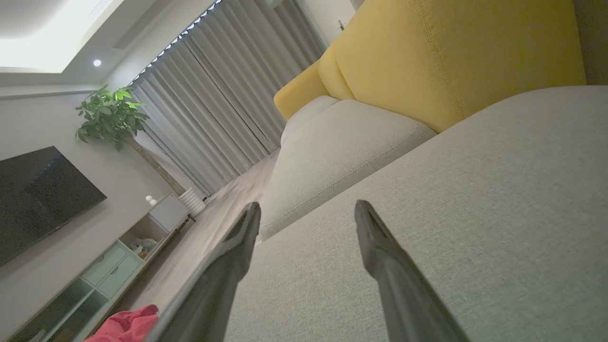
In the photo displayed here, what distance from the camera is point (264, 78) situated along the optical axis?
334.4 cm

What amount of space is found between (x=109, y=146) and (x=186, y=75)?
140.0 cm

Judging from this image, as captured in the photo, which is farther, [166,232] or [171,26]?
[171,26]

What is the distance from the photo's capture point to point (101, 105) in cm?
271.1

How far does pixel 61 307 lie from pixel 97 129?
6.610ft

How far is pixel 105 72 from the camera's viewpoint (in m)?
3.13

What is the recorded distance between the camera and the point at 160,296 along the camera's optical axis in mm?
1693

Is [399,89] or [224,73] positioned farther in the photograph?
[224,73]

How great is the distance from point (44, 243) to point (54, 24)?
2.08 metres

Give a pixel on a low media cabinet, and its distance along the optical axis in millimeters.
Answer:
(119, 266), 1963 millimeters

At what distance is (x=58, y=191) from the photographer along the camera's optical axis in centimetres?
206.5

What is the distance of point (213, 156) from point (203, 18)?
1893 mm

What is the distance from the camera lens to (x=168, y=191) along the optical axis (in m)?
3.36

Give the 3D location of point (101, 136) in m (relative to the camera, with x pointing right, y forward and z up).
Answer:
(-2.514, 2.832, 0.663)

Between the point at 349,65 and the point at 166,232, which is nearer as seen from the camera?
the point at 349,65

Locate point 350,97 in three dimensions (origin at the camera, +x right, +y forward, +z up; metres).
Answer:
(0.308, 1.574, 0.622)

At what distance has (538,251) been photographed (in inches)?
7.14

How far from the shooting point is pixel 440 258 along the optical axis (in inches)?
8.92
